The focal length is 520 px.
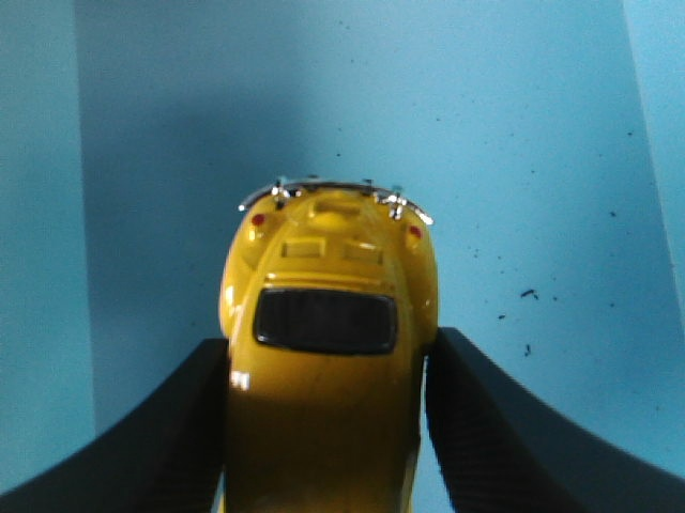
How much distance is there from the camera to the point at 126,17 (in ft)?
0.756

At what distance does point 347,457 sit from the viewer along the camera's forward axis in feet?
0.291

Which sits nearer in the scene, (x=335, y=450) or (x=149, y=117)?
(x=335, y=450)

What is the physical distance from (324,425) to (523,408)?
0.032 metres

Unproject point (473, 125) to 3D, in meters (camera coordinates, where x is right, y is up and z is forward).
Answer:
(0.051, 0.042, 0.205)

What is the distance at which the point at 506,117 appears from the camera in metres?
0.203

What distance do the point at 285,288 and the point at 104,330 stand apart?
155 mm

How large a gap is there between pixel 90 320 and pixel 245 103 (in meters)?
0.110

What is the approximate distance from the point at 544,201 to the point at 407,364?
128 millimetres

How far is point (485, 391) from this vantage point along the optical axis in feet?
0.280

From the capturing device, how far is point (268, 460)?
0.089 meters

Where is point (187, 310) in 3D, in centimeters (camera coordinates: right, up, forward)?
(-6.3, -3.2, 21.5)

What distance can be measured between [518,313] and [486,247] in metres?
0.027

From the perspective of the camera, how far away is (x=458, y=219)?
0.203m

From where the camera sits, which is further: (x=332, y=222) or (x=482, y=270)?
(x=482, y=270)

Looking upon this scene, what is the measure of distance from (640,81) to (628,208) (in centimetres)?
4.9

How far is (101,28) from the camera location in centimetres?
23.2

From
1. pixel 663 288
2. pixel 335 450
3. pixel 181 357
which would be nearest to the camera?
pixel 335 450

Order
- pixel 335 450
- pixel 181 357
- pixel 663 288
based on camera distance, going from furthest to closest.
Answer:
pixel 181 357
pixel 663 288
pixel 335 450

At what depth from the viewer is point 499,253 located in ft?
0.654

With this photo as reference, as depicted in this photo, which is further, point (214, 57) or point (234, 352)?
point (214, 57)

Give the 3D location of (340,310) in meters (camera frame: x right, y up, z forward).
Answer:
(0.000, -0.014, 0.093)

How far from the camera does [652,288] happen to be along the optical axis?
7.52 inches
